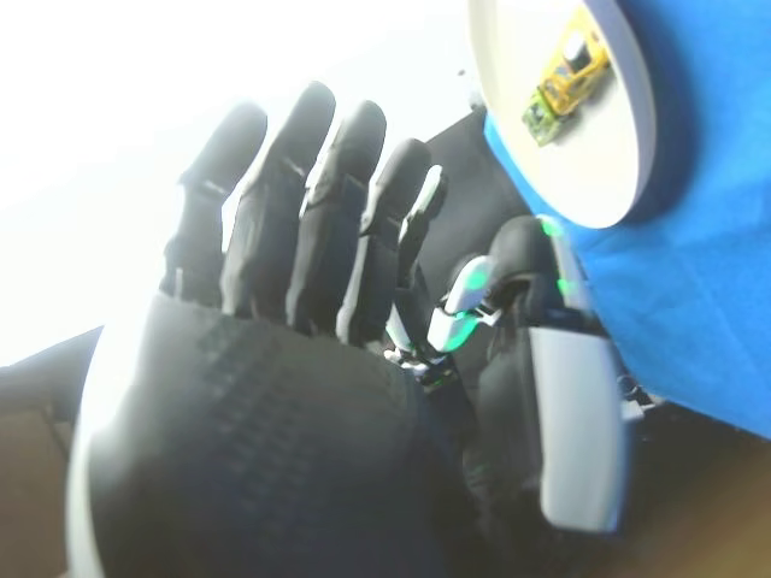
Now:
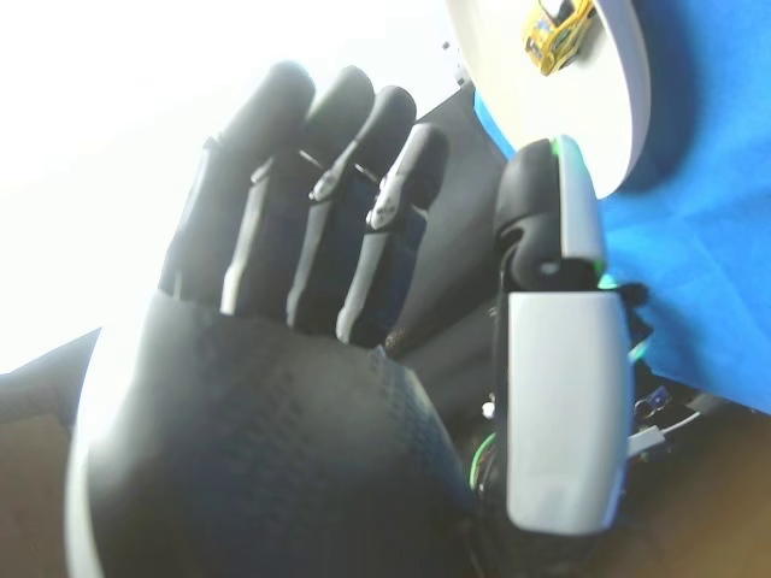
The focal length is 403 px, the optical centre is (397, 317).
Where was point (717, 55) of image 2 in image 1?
[716, 109]
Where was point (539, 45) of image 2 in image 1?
[556, 87]
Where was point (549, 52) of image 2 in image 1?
[566, 94]
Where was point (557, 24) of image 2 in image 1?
[574, 71]
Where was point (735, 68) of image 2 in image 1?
[731, 121]
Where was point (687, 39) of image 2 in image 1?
[690, 92]
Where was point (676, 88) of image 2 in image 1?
[678, 133]
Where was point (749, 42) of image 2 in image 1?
[745, 101]
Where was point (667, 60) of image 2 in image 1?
[671, 109]
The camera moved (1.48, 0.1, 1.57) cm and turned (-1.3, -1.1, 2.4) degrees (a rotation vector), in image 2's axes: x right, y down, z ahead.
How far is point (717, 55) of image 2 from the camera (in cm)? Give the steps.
In image 1: (716, 109)
Lens distortion: too large to triangulate
Depth ≈ 15.5 cm
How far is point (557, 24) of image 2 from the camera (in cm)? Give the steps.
In image 1: (574, 71)
Lens distortion: too large to triangulate
Depth ≈ 17.0 cm
